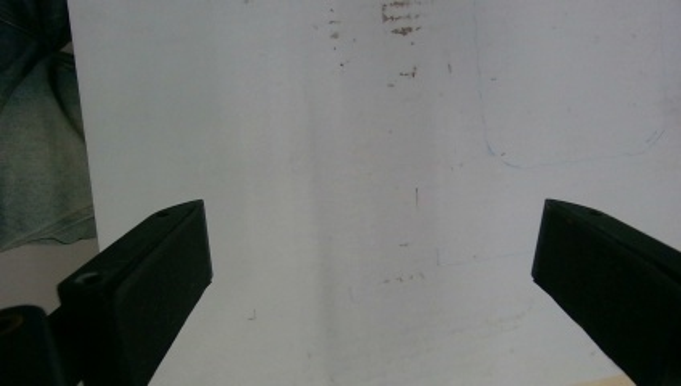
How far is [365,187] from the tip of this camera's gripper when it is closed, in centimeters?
16.3

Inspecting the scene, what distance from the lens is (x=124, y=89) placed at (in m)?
0.247

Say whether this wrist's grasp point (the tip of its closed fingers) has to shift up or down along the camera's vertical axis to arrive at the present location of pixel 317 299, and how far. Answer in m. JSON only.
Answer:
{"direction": "down", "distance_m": 0.077}

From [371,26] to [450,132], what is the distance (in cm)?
10.4

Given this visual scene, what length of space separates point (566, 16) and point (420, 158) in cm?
17.8

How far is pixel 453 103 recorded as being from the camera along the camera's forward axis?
0.929 ft

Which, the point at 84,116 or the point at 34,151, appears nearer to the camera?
the point at 84,116

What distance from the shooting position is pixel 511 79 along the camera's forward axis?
0.951 ft

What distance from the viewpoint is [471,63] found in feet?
0.932

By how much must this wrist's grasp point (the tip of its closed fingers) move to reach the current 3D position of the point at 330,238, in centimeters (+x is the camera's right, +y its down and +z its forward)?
(-1.6, 2.9, 15.9)

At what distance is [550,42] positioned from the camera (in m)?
0.294

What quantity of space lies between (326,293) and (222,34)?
0.688 feet

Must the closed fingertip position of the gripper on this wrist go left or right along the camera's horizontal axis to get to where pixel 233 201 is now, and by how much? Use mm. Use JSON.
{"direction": "left", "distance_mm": 88}

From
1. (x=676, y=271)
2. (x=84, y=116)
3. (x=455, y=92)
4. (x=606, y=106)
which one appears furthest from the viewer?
(x=606, y=106)

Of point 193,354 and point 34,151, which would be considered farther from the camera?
point 34,151

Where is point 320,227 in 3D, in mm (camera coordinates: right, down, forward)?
(-15, 27, 270)

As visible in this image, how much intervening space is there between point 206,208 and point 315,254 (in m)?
0.089

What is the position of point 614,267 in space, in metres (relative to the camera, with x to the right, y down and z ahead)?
(0.057, 0.016, 0.072)

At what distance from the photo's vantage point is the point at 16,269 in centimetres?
44.6

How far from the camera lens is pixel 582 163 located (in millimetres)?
302

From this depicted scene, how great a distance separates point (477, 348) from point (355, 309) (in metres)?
0.111

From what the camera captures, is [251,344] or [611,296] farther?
[251,344]

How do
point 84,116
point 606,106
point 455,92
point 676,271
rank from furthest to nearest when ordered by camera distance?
point 606,106
point 455,92
point 84,116
point 676,271

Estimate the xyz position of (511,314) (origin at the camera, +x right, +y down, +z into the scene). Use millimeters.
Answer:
(146, 104, 295)

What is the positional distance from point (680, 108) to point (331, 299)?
355 millimetres

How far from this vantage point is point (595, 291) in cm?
7.7

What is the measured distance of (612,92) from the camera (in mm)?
304
